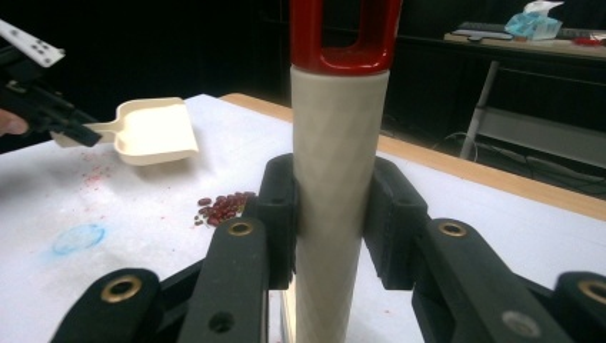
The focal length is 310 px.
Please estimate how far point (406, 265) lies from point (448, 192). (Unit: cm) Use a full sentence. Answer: The real-world distance between point (406, 265) and point (448, 192) is approximately 37.6 cm.
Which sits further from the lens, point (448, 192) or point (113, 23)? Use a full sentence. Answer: In this photo, of point (113, 23) and point (448, 192), the more distant one is point (113, 23).
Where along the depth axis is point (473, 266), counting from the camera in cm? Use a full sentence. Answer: Point (473, 266) sits 5.8 cm from the camera.
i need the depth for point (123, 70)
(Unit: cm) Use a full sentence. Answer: Point (123, 70) lies at roughly 114.8 cm from the camera.
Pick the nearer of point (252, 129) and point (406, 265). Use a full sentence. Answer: Depth-wise, of point (252, 129) and point (406, 265), the nearer is point (406, 265).
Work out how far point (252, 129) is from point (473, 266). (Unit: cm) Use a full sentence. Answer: The segment joining point (252, 129) and point (473, 266) has a length of 54.7 cm.
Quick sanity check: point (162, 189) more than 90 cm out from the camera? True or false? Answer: false
